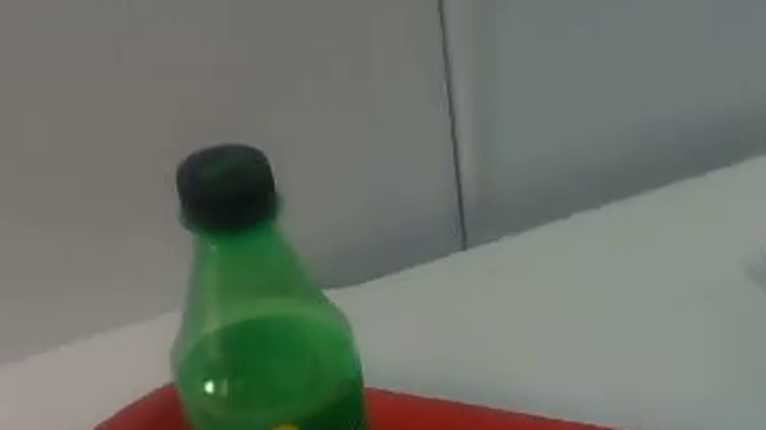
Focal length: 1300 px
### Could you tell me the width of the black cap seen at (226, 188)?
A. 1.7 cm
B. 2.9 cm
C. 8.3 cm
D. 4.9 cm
B. 2.9 cm

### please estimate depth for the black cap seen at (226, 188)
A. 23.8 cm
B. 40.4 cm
B. 40.4 cm

